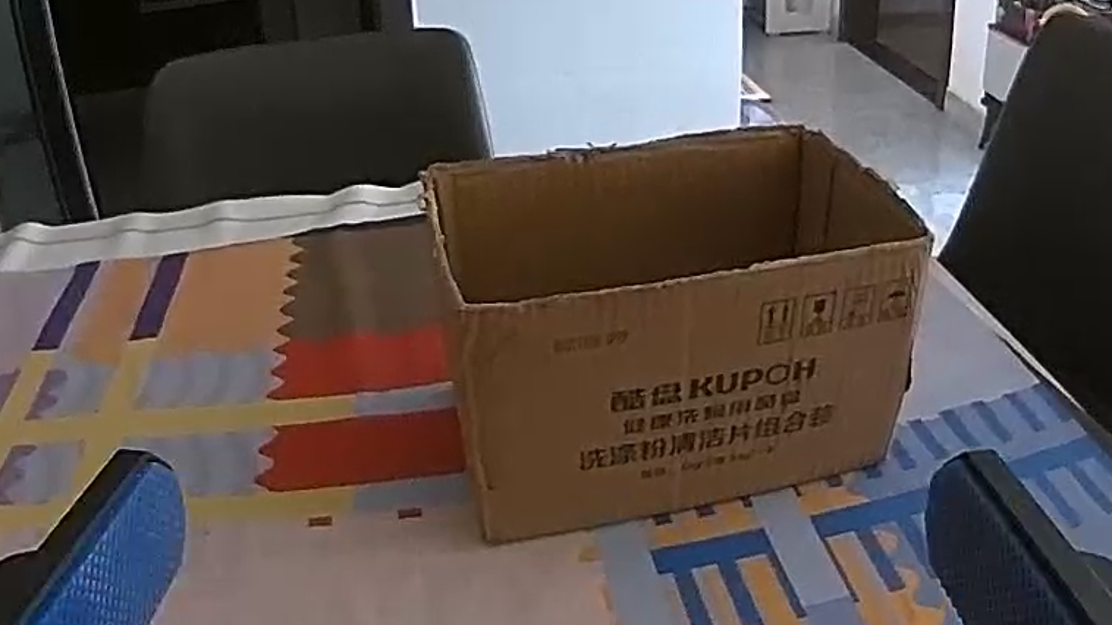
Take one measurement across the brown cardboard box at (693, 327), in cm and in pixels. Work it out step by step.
Actual size ≈ 20.3 cm
Edge pixels: (666, 142), (719, 499)
Size in pixels = √((719 - 666)² + (499 - 142)²) = 361 px
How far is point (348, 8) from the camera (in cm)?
166.6
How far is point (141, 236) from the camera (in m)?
0.784
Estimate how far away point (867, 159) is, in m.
2.614
